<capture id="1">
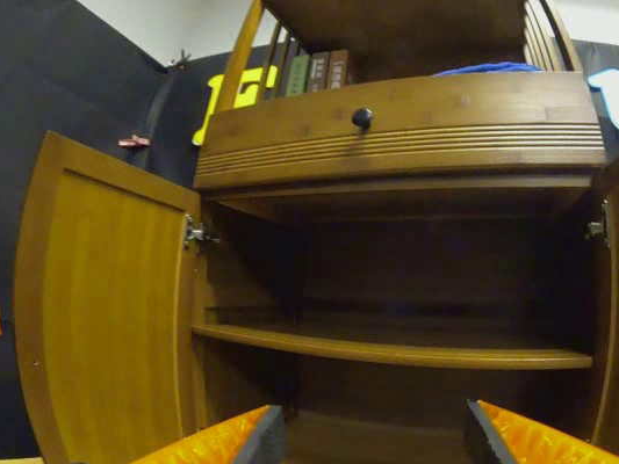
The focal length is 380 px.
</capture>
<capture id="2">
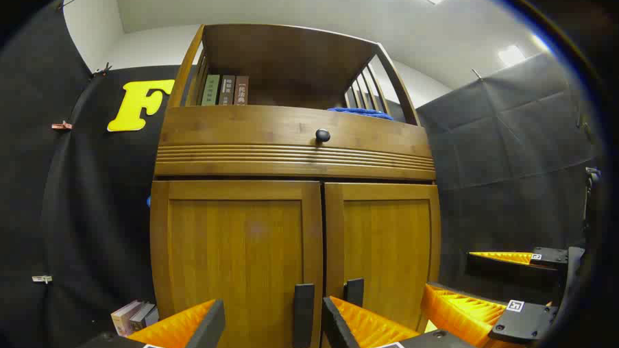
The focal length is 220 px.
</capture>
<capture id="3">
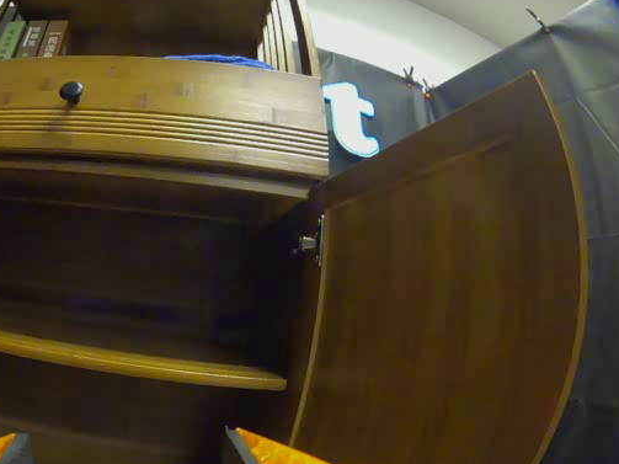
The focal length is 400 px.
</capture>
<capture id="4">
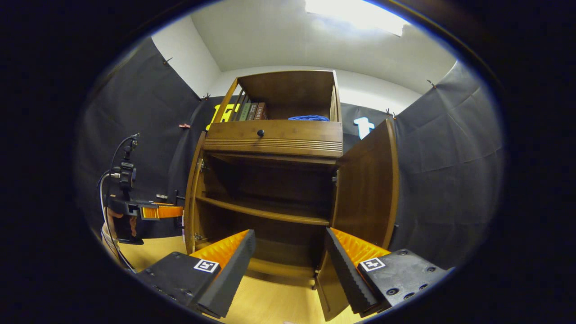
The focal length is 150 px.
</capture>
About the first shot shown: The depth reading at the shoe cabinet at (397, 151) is 410 millimetres.
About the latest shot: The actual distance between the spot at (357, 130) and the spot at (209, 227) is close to 1228 millimetres.
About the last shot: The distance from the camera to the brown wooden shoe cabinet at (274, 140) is 487 millimetres.
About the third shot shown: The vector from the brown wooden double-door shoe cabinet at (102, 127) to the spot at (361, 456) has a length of 412 millimetres.
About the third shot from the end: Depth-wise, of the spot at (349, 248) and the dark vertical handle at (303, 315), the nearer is the dark vertical handle at (303, 315).
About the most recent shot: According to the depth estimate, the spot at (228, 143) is 516 millimetres from the camera.
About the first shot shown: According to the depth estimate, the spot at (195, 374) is 486 millimetres from the camera.
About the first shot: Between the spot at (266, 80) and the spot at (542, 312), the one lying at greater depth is the spot at (266, 80).
